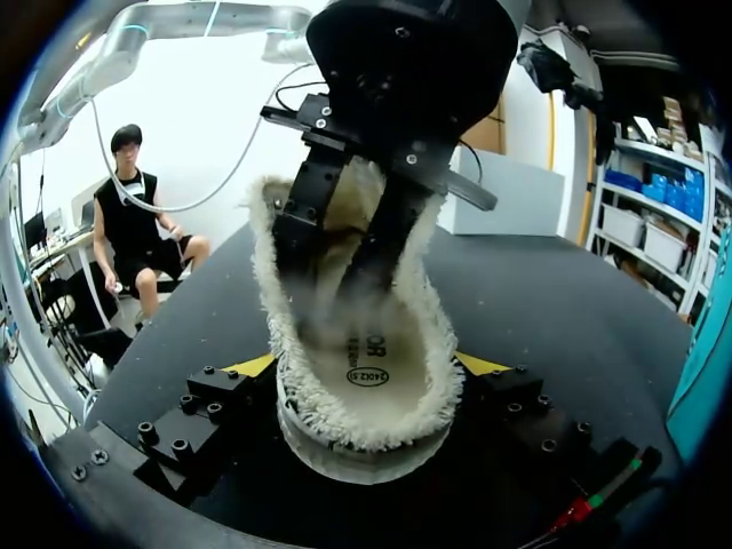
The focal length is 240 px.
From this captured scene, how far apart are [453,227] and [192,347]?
0.373 metres

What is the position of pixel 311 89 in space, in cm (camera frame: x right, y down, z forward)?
(-34.4, -114.9, 119.2)

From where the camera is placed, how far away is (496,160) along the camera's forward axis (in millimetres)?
326

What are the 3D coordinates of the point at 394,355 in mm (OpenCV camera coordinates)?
(13, 39, 105)

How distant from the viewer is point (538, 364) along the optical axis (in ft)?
0.390

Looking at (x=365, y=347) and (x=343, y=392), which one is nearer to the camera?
(x=343, y=392)

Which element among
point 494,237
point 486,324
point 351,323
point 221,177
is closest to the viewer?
point 351,323

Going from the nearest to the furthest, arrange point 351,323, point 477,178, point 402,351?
point 402,351
point 351,323
point 477,178

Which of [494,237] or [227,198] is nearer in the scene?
[494,237]

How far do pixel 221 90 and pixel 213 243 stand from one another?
44.36 inches

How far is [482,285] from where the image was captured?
21.8 centimetres

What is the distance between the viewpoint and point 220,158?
128.7cm

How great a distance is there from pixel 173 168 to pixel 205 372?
193.9cm

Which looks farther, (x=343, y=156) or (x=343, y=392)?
(x=343, y=156)

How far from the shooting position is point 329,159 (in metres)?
0.114

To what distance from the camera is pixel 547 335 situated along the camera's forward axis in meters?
0.143

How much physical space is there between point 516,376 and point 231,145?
1756 millimetres

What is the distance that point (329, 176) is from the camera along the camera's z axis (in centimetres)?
11.8

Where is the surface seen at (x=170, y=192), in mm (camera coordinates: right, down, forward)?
(-1448, -579, 1291)

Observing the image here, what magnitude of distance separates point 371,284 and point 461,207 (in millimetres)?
291

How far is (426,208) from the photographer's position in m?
0.114

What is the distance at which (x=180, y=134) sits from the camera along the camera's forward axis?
3.718 feet
